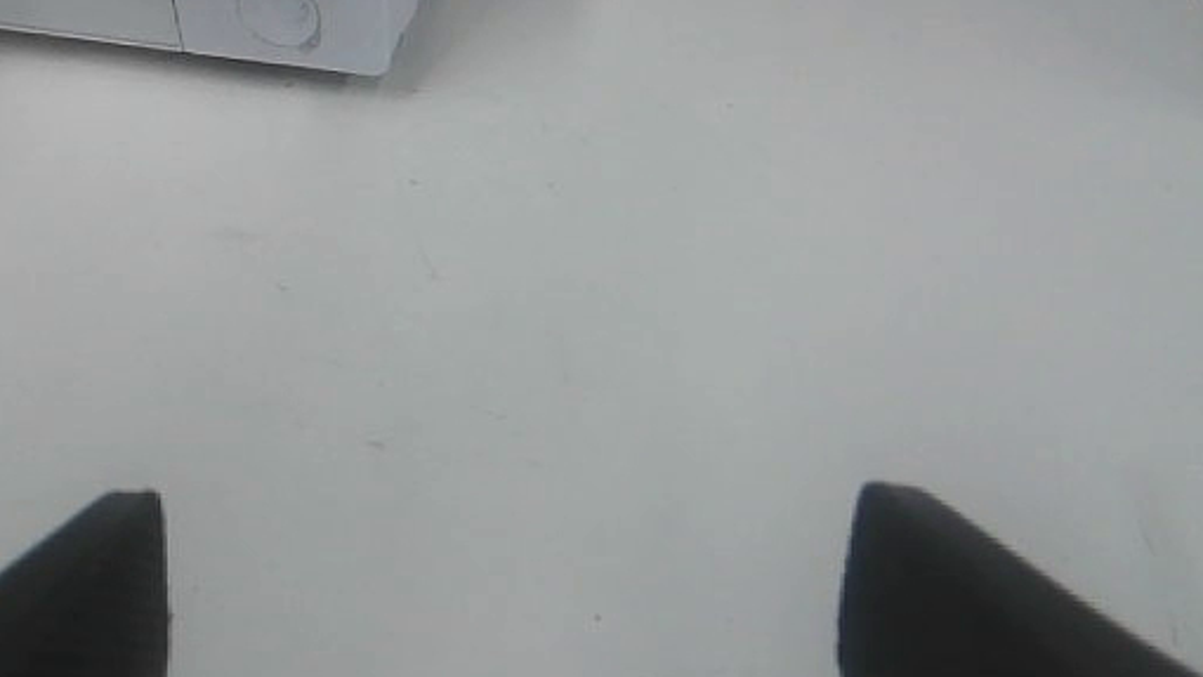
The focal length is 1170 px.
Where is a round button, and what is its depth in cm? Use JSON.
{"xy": [279, 10], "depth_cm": 50.0}
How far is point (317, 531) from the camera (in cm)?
39.2
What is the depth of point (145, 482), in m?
0.402
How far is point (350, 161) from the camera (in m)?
0.508
